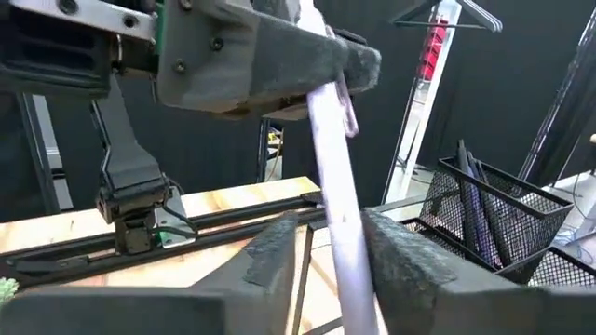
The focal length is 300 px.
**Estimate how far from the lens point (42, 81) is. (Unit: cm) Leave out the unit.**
11.2

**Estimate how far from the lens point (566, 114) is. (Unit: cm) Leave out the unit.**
221.2

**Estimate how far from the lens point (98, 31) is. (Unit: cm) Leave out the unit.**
12.0

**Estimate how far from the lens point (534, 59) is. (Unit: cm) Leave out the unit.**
209.9

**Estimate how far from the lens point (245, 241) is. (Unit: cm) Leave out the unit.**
54.6

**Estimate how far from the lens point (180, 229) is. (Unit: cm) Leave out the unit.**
50.8

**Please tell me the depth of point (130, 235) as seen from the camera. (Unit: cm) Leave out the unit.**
44.3

